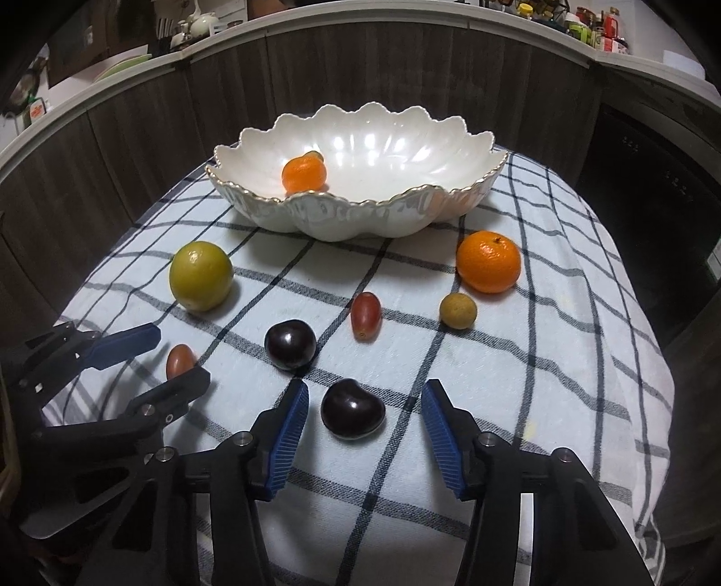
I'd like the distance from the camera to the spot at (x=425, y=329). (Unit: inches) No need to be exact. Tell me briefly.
In camera coordinates, the spot at (x=425, y=329) has a depth of 6 in.
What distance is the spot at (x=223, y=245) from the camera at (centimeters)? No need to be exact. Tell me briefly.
In this image, the depth of the spot at (x=223, y=245) is roughly 23 cm.
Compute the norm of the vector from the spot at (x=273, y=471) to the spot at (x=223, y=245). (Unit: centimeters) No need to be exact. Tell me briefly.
Straight-line distance, the spot at (x=273, y=471) to the spot at (x=223, y=245): 22 cm.
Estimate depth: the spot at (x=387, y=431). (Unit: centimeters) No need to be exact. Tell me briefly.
From the lens, the spot at (x=387, y=431) is about 13 cm away.
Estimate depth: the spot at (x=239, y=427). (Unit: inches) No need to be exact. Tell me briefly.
The distance between the lens and the spot at (x=239, y=427) is 5 in.
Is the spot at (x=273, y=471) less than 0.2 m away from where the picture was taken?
yes
